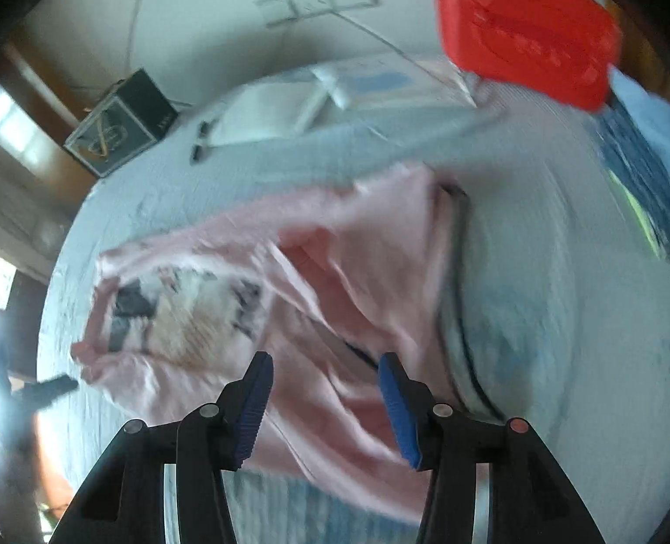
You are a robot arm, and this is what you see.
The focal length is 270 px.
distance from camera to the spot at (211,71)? It's roughly 37.7 cm from the lens.
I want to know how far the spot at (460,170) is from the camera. Its depth is about 19.3 cm.
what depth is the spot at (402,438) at Its depth is about 7.2 cm.
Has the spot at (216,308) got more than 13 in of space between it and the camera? no
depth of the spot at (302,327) Close to 15.6 cm.
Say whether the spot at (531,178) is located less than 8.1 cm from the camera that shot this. no
